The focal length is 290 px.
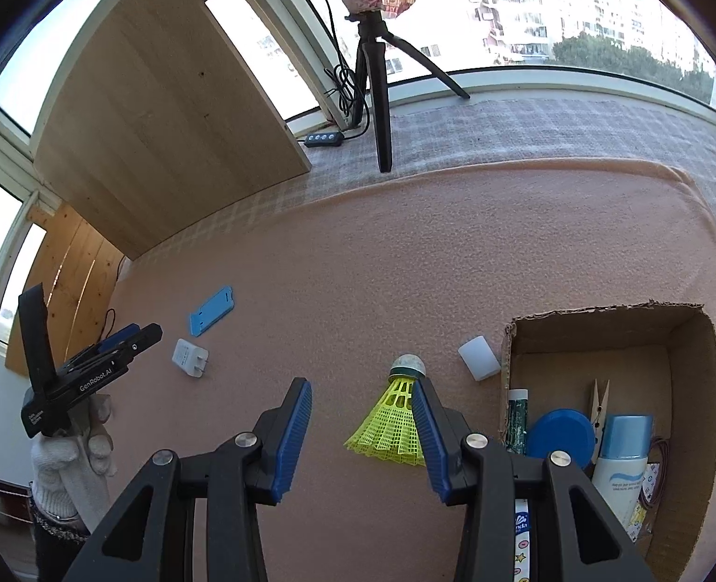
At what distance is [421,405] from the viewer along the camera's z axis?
0.316ft

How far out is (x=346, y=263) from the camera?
280mm

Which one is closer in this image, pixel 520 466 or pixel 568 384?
pixel 520 466

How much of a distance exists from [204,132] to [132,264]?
1.506 feet

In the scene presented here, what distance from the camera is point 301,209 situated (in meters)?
0.343

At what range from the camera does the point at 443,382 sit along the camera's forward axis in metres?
0.200

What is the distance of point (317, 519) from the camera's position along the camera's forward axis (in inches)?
7.29

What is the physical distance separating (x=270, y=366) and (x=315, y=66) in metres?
0.376

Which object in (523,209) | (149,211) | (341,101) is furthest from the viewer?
(149,211)

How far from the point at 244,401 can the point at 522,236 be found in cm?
30.8

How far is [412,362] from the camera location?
194mm

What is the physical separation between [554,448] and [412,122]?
1.297ft

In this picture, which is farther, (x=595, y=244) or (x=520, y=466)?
(x=595, y=244)

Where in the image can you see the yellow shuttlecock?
(397,418)

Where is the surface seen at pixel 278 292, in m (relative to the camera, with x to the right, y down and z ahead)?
(-0.085, 0.001, 0.300)

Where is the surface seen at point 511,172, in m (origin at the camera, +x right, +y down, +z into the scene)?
(0.157, -0.125, 0.249)

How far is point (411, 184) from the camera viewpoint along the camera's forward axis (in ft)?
0.952

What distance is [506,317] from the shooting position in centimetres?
19.9
